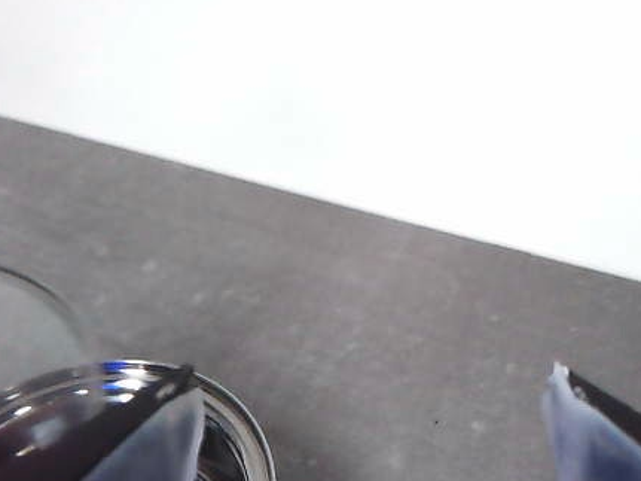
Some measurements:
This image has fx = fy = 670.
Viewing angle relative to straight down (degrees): 50°
